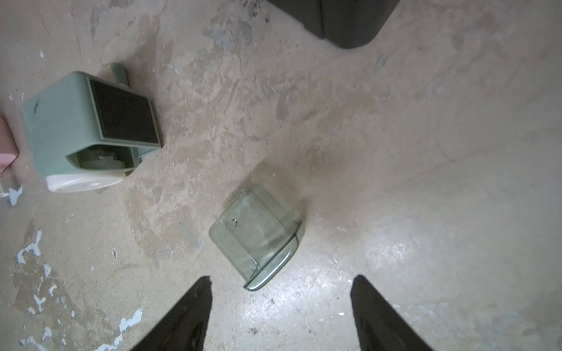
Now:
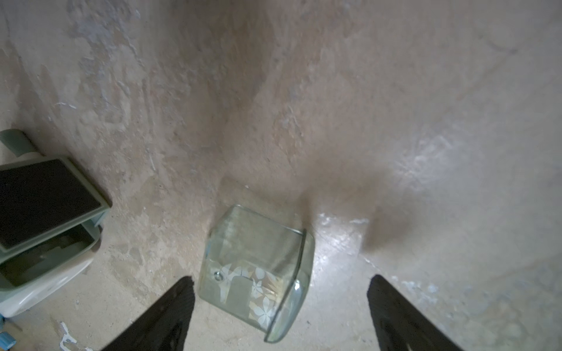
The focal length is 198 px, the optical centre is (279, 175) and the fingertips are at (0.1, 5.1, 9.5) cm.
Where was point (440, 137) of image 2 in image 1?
[404, 192]
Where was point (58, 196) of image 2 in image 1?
[138, 122]
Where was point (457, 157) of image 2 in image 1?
[412, 208]
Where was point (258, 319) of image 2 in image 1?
[245, 269]
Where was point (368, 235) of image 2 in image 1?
[342, 242]
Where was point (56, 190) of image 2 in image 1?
[138, 118]
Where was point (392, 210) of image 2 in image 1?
[363, 229]
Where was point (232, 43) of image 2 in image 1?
[305, 86]
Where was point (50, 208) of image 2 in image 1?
[131, 127]
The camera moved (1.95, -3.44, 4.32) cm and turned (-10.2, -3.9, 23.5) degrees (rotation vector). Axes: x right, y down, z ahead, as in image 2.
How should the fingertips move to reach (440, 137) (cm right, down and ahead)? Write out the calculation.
In image 1: (404, 192)
Lens distortion: small, but non-square pixels can throw off triangulation
Depth ≈ 8.5 cm
Right of the camera ≈ 7.0 cm
Down from the camera ≈ -1.5 cm
From the fingertips = (right, down, depth) − fingertips = (7.0, -1.5, 8.5) − (0.1, 5.1, 9.5) = (6.9, -6.6, -1.0) cm
Between the fingers? no
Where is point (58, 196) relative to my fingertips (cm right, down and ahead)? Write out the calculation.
In image 1: (138, 122)
Lens distortion: small
With the camera's turn undone = (138, 122) rotated by (10.2, 3.9, -23.5) degrees = (136, 146)
Disparity in x = 136 − 58 = 78 px
Pixels from centre = 136 − 279 = -143 px
Depth = (focal length × move right − pixels from centre × move ahead) / disparity = (198 × 1.95 − (-143) × 4.32) / 78 = (386.1 − (-617.76)) / 78 = 1003.86 / 78 = 12.9 cm
Right of the camera = (x − centre x) × depth / focal length = (58 − 279) × 12.9 / 198 = -14.4 cm
Down from the camera = (y − centre y) × depth / focal length = (196 − 175) × 12.9 / 198 = 1.4 cm
From the fingertips = (right, down, depth) − fingertips = (-14.4, 1.4, 12.9) − (0.1, 5.1, 9.5) = (-14.5, -3.7, 3.4) cm
Between the fingers? no
